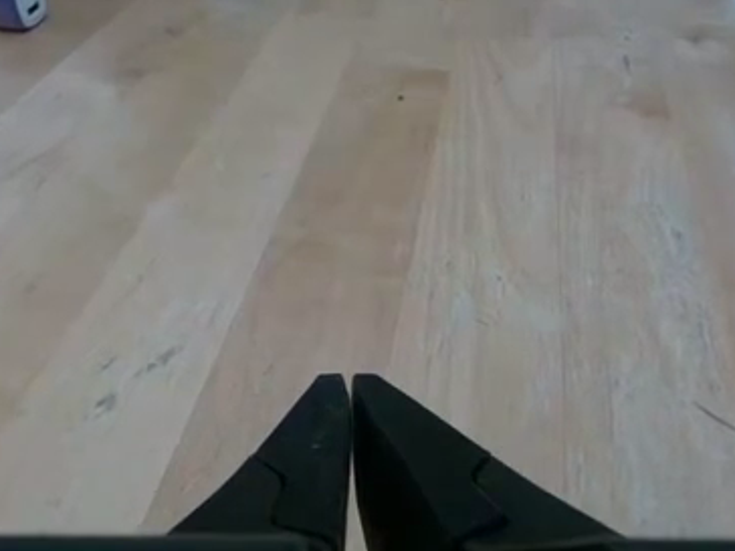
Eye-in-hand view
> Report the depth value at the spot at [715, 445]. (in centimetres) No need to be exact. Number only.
17
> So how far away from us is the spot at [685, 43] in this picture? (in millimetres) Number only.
337
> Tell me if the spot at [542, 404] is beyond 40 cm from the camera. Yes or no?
no
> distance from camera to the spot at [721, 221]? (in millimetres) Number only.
235
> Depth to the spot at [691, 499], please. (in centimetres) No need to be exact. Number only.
16
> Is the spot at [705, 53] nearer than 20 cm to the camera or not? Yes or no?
no
